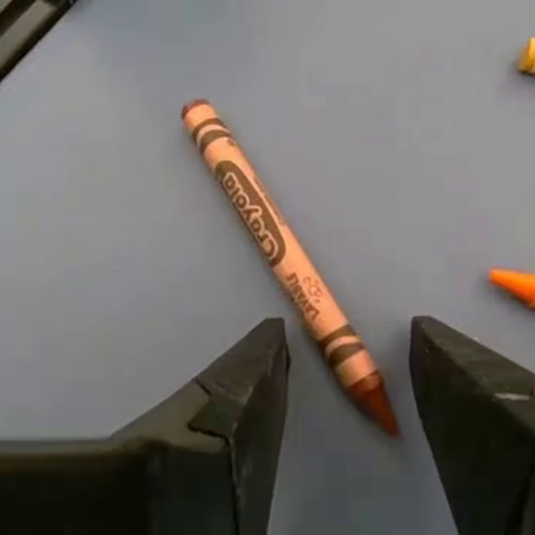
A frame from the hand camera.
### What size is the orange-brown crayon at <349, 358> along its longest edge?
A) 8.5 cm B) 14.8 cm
A

